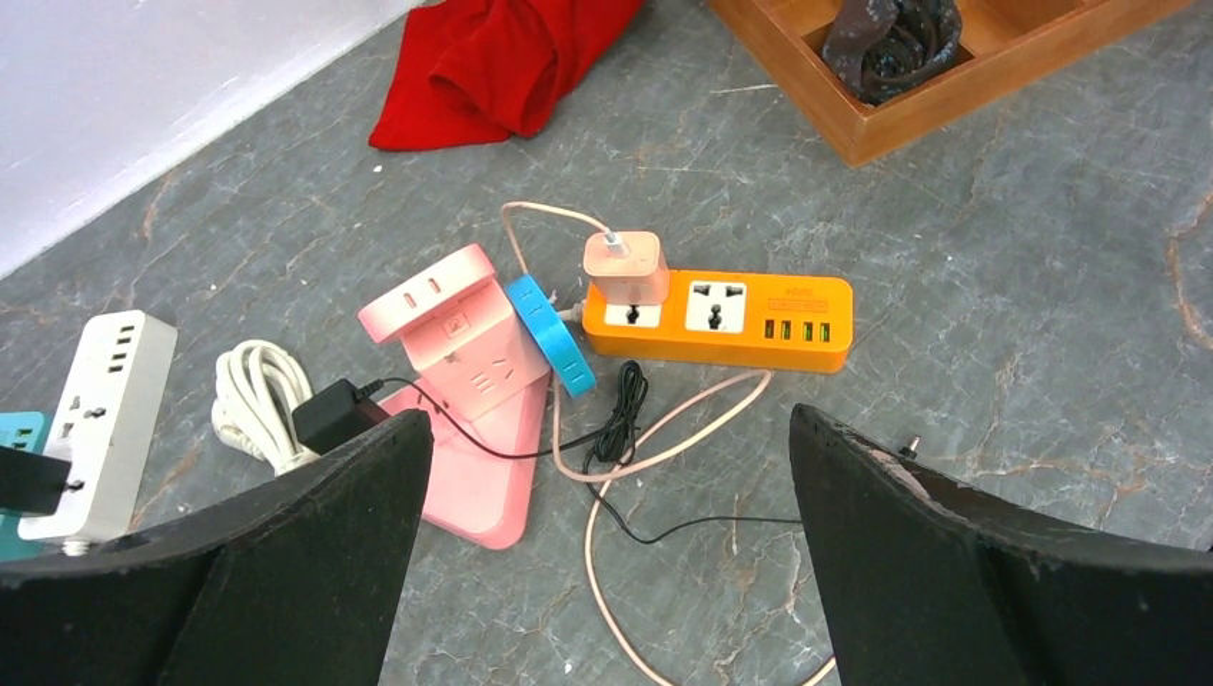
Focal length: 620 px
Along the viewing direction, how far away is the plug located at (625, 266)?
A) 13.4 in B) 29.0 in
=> A) 13.4 in
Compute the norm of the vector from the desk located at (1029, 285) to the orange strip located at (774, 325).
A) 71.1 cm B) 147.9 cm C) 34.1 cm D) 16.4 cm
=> D) 16.4 cm
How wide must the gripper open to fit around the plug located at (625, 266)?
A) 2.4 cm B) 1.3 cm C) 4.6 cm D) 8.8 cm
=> C) 4.6 cm
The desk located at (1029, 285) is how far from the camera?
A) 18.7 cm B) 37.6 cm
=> B) 37.6 cm
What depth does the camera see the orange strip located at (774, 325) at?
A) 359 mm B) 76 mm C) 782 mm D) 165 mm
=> A) 359 mm
